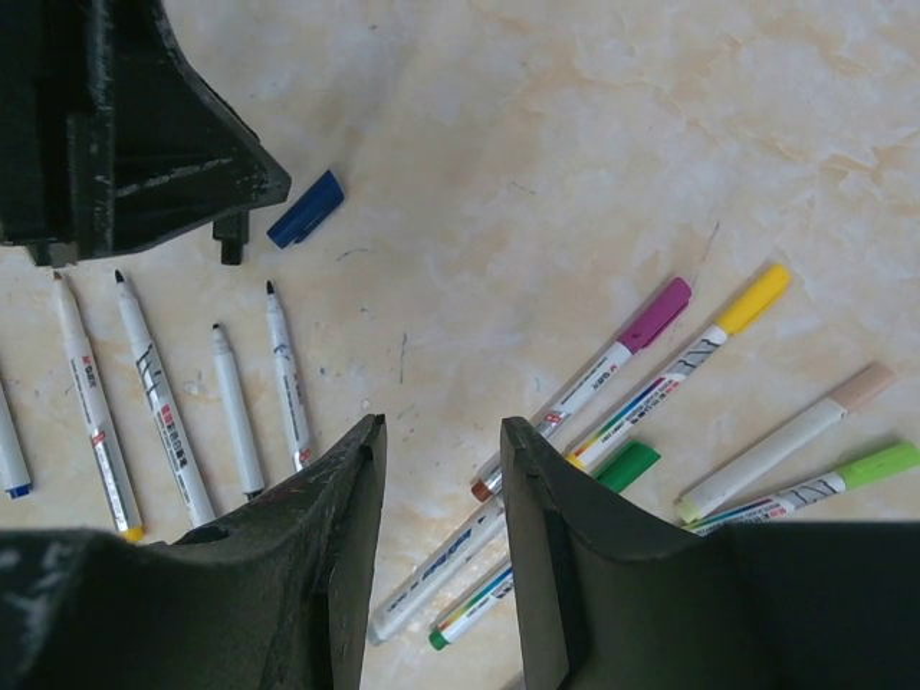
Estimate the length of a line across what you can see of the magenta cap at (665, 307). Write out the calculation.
True size ≈ 4.2 cm
Opposite edges: (627, 347), (688, 284)
Size in the image = √((688 - 627)² + (347 - 284)²) = 88 px
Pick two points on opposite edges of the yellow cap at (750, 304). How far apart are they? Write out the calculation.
True size ≈ 4.1 cm
Opposite edges: (724, 330), (787, 271)
Size in the image = √((787 - 724)² + (330 - 271)²) = 86 px
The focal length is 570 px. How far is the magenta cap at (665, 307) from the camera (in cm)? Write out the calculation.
Distance from the camera = focal length · true size / size in the image = 570 · 4.2 / 88 = 27.2 cm
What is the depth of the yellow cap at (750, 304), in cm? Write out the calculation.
Distance from the camera = focal length · true size / size in the image = 570 · 4.1 / 86 = 27.2 cm
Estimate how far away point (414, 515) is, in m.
0.275
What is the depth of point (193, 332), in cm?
26.9
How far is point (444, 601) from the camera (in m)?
0.270
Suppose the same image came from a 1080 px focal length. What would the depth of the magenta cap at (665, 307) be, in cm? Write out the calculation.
Distance from the camera = focal length · true size / size in the image = 1080 · 4.2 / 88 = 51.5 cm
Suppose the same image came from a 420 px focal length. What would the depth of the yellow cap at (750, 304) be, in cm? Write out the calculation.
Distance from the camera = focal length · true size / size in the image = 420 · 4.1 / 86 = 20.0 cm
